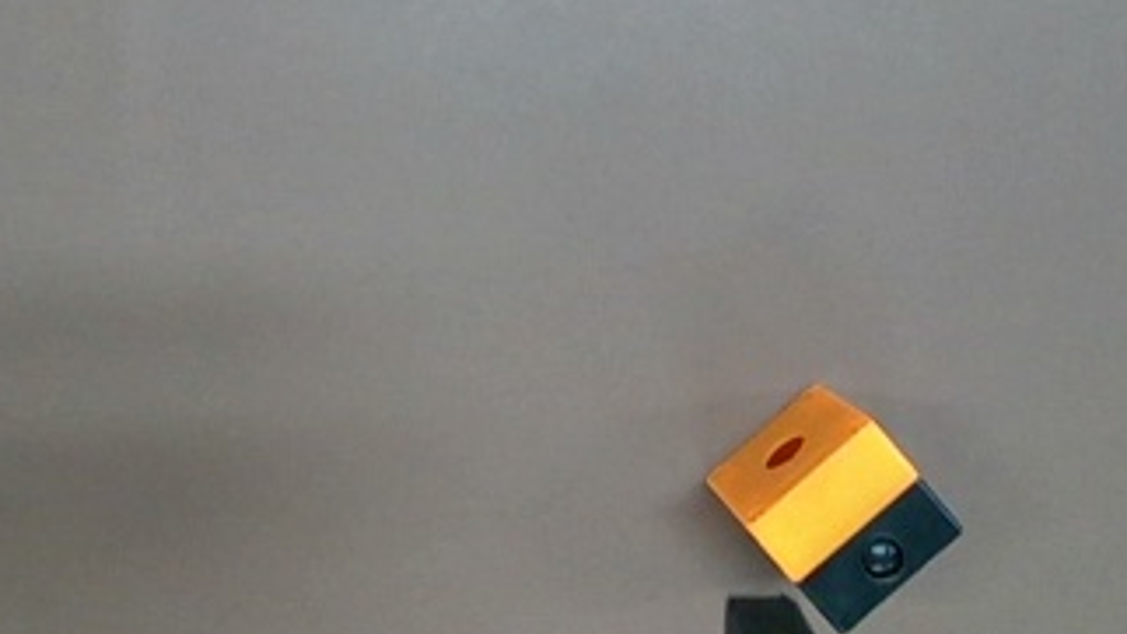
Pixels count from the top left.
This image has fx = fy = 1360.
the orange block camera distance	57.0 centimeters
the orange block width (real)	7.1 centimeters
